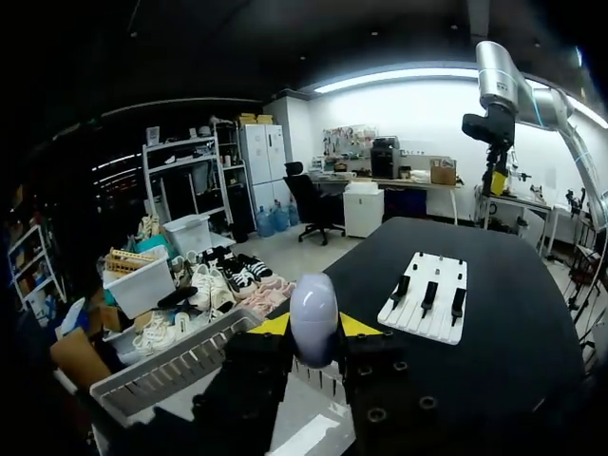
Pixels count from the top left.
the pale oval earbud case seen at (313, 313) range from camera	9.4 cm.
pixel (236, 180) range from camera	309.7 cm.
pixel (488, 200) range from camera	158.9 cm.
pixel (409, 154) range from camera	276.7 cm.
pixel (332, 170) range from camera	372.2 cm.
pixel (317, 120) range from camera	365.1 cm.
